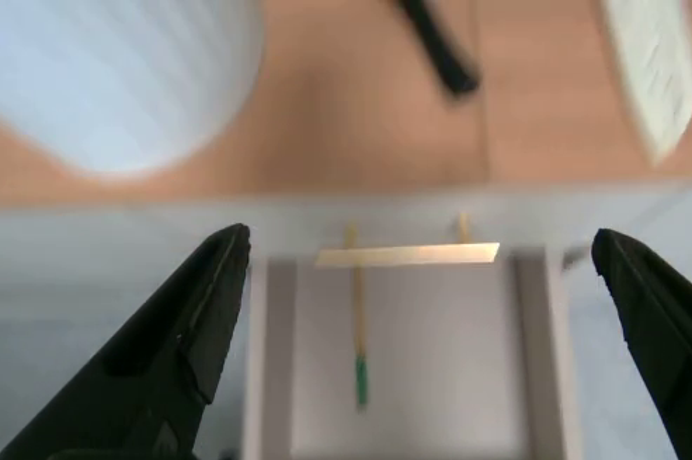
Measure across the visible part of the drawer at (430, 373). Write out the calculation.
Real size: about 35.3 cm
Opposite edges: (247, 373), (571, 373)
Size in the image = 571 - 247 = 324 px
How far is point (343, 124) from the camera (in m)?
0.283
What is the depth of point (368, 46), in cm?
29.9
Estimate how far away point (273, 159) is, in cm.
27.8
